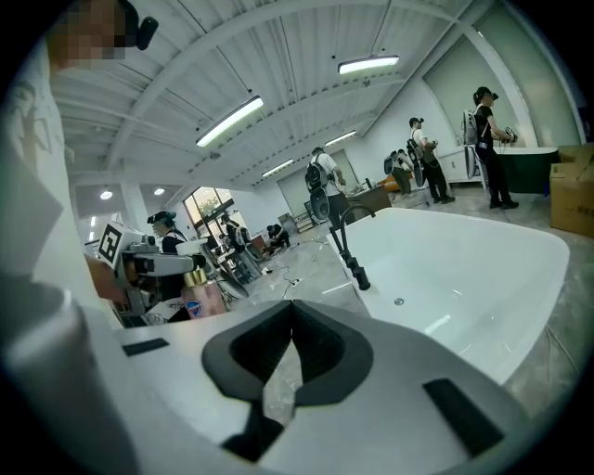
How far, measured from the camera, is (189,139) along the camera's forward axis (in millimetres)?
1794

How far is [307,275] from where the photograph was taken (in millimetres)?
2063

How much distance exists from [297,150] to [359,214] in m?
3.409

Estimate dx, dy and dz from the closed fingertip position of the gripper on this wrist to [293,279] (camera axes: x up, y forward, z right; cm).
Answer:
(-66.1, 201.3, -5.1)

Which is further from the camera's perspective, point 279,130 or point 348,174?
point 348,174

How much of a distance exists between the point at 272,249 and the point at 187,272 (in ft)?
14.063

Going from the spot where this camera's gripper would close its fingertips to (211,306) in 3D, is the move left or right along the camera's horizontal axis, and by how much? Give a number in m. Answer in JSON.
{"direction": "left", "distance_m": 0.127}

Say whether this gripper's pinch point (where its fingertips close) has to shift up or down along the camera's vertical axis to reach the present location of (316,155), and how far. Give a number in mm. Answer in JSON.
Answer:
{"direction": "up", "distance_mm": 1256}

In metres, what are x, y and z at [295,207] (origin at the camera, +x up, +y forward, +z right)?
(0.993, 5.134, -0.070)

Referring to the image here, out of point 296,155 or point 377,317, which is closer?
point 377,317

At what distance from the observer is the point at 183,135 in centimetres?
162.4

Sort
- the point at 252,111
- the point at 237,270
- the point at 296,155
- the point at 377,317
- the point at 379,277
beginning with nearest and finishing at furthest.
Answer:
1. the point at 377,317
2. the point at 379,277
3. the point at 252,111
4. the point at 237,270
5. the point at 296,155

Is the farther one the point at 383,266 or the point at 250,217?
the point at 250,217

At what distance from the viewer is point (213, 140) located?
218.1cm

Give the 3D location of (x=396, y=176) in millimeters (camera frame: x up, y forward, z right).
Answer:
(1513, 3090, 2617)

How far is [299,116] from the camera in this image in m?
2.720

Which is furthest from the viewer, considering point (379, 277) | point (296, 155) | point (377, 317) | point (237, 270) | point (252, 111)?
point (296, 155)

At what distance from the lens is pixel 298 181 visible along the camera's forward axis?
16.129 feet

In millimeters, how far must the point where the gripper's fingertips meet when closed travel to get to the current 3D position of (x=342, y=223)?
690

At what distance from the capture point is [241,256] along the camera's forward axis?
2.866 metres

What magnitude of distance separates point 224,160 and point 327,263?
3411 millimetres

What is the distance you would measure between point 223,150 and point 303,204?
321.4 cm

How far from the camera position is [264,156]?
402.8 cm

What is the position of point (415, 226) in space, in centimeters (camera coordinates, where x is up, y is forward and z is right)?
(5.8, 92.7, 94.4)

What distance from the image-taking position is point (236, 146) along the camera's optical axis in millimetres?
2501

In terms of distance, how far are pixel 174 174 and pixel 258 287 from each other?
2.984 m

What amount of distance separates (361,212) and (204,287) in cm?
224.1
